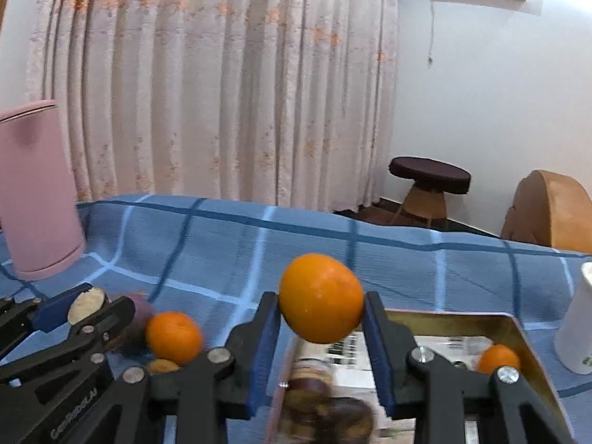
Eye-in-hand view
Query: If the stool @ (433, 178) were nudged slightly to the left from the camera's view, would the stool @ (433, 178) and the small orange @ (320, 293) end up further apart or closer together?
Result: Closer together.
Query: Which of the stool @ (433, 178) or the small orange @ (320, 293) could be slid left, as the camera sees it, without getting any closer to the other?
Result: The small orange.
Query: To touch the small orange @ (320, 293), would the camera have to travel farther than the stool @ (433, 178) is from it?
Result: No.
Query: Starting at the camera, which would the arm touch after the longer straight move, the small orange @ (320, 293) or the stool @ (433, 178)?
Result: The stool.
Query: Suppose the image is mirrored top-to-bottom; is the stool @ (433, 178) then positioned higher in it than the small orange @ (320, 293)?
Result: No.
